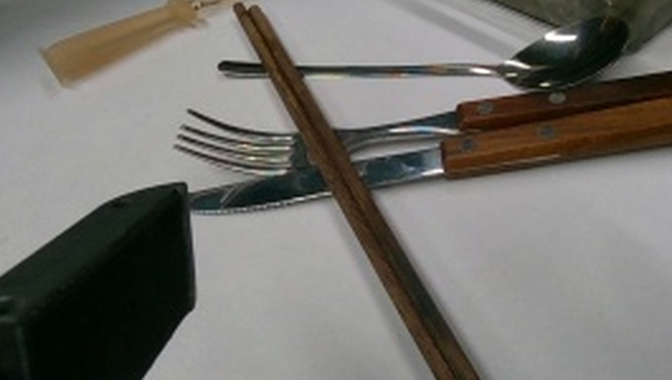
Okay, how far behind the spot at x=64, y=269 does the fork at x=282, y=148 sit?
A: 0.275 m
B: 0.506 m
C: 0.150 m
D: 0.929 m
C

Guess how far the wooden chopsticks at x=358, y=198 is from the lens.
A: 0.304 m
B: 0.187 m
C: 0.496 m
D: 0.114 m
B

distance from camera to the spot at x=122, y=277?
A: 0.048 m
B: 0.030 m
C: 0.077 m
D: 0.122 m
C

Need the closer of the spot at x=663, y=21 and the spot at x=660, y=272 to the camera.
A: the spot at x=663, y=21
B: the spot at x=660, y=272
B

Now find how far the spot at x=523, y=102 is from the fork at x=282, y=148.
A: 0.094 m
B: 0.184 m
A

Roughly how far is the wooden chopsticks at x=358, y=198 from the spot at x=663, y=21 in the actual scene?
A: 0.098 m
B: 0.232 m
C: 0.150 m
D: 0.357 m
C

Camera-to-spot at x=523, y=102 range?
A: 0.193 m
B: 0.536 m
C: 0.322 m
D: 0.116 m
A

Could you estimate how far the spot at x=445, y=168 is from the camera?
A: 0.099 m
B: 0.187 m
B

